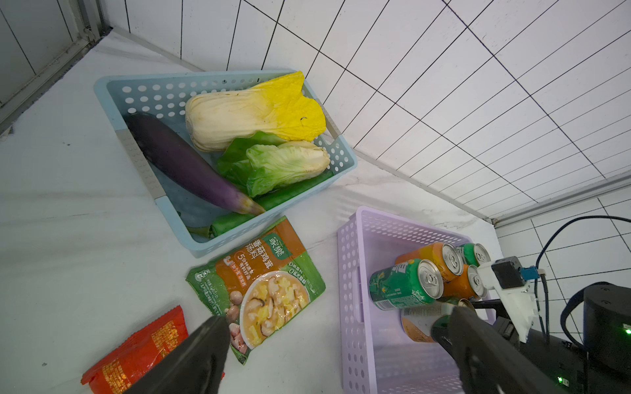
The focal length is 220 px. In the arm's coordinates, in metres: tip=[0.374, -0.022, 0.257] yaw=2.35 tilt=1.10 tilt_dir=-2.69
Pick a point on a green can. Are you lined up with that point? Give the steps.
Green can: pixel (406, 285)
Going straight down, the gripper lands at: (221, 333)
Offset right in the picture: about 0.229 m
Offset up in the picture: about 0.059 m
Picture right, in the arm's axes = (cos(yaw), sin(yaw)) = (cos(2.35), sin(2.35)) = (-0.703, 0.711)
Picture up, in the arm's axes = (-sin(yaw), cos(yaw)) = (-0.711, -0.703)
Move = offset right * picture right + offset up * picture up = 0.229 * (-0.703, 0.711) + 0.059 * (-0.711, -0.703) = (-0.203, 0.121) m
Goal = tip + move = (0.374, -0.022) + (-0.203, 0.121) = (0.171, 0.099) m
Length of the move = sqrt((-0.203)^2 + 0.121^2) = 0.236 m
Lined up (within 0.02 m)? 0.236 >= 0.02, so no
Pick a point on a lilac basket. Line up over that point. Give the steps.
Lilac basket: pixel (388, 364)
Going straight down, the gripper lands at: (221, 333)
Offset right in the picture: about 0.274 m
Offset up in the picture: about -0.040 m
Picture right, in the arm's axes = (cos(yaw), sin(yaw)) = (cos(2.35), sin(2.35)) = (-0.703, 0.711)
Picture up, in the arm's axes = (-sin(yaw), cos(yaw)) = (-0.711, -0.703)
Move = offset right * picture right + offset up * picture up = 0.274 * (-0.703, 0.711) + (-0.040) * (-0.711, -0.703) = (-0.164, 0.223) m
Goal = tip + move = (0.374, -0.022) + (-0.164, 0.223) = (0.210, 0.201) m
Length of the move = sqrt((-0.164)^2 + 0.223^2) = 0.277 m
Lined up already (within 0.02 m)? 0.277 >= 0.02, so no
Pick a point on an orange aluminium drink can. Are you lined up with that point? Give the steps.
Orange aluminium drink can: pixel (439, 252)
Going straight down, the gripper lands at: (221, 333)
Offset right in the picture: about 0.305 m
Offset up in the picture: about 0.116 m
Picture right, in the arm's axes = (cos(yaw), sin(yaw)) = (cos(2.35), sin(2.35)) = (-0.703, 0.711)
Picture up, in the arm's axes = (-sin(yaw), cos(yaw)) = (-0.711, -0.703)
Move = offset right * picture right + offset up * picture up = 0.305 * (-0.703, 0.711) + 0.116 * (-0.711, -0.703) = (-0.297, 0.135) m
Goal = tip + move = (0.374, -0.022) + (-0.297, 0.135) = (0.077, 0.113) m
Length of the move = sqrt((-0.297)^2 + 0.135^2) = 0.326 m
Lined up (within 0.02 m)? 0.326 >= 0.02, so no
